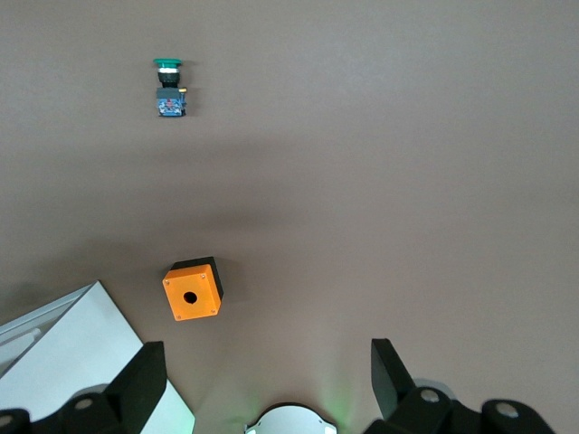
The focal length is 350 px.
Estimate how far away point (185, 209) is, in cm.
57.7
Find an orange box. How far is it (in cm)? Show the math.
Location: (192, 282)
Endpoints: (188, 260), (198, 317)
Size in pixels = √((198 − 188)² + (317 − 260)²) = 58 px
Actual size ≈ 9.7 cm
Distance = focal length × actual size ÷ size in pixels = 350 × 9.7 ÷ 58 = 58.5 cm
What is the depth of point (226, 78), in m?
0.51
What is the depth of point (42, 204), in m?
0.57
